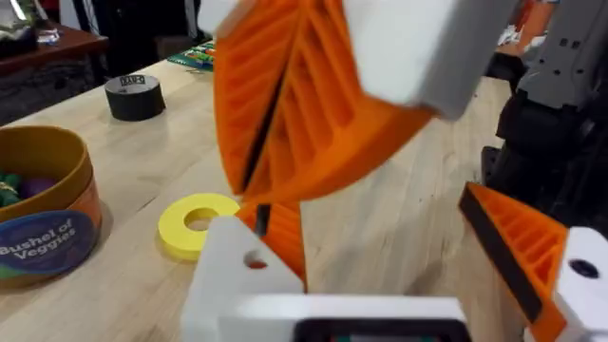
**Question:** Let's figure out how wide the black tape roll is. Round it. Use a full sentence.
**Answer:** A grasp on the black tape roll requires a jaw opening of about 3in.

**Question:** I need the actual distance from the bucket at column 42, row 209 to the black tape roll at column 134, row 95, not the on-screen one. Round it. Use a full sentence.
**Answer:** distance from the bucket to the black tape roll is roughly 13in

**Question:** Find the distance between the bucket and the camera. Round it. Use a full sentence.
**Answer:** From where the picture was taken, the bucket is about 11in away.

